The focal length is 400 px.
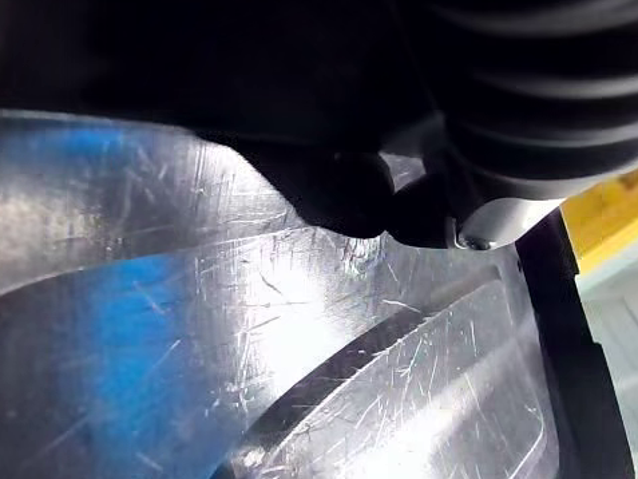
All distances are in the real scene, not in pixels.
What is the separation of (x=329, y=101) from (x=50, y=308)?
0.069 m

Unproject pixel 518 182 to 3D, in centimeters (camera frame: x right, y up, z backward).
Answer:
(3.9, 1.1, -8.1)

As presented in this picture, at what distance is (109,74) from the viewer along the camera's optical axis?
69mm

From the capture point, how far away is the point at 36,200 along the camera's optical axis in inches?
2.62

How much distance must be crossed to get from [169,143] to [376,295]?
0.068 metres

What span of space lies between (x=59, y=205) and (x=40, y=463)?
0.042 meters

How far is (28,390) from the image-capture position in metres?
0.062

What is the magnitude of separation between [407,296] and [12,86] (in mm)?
106

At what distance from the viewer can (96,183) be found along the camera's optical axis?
7.2 cm

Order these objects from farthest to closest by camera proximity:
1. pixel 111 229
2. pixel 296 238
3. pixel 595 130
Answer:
1. pixel 296 238
2. pixel 111 229
3. pixel 595 130

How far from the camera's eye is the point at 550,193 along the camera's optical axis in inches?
3.16

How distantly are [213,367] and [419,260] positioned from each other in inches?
3.00

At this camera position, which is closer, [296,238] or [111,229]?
[111,229]

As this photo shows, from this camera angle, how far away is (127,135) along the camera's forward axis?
77 millimetres

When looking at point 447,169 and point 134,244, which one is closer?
point 134,244

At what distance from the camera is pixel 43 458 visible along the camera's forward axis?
0.062m

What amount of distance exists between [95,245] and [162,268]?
13 millimetres

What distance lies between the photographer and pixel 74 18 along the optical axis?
0.202 ft

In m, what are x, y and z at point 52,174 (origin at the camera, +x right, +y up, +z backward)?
(-0.045, 0.011, -0.068)

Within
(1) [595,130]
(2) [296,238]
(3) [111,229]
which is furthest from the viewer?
(2) [296,238]

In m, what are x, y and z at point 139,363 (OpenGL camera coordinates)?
(-0.034, -0.023, -0.074)

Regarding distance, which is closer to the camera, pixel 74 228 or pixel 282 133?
pixel 74 228

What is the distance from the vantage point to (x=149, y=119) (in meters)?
0.079
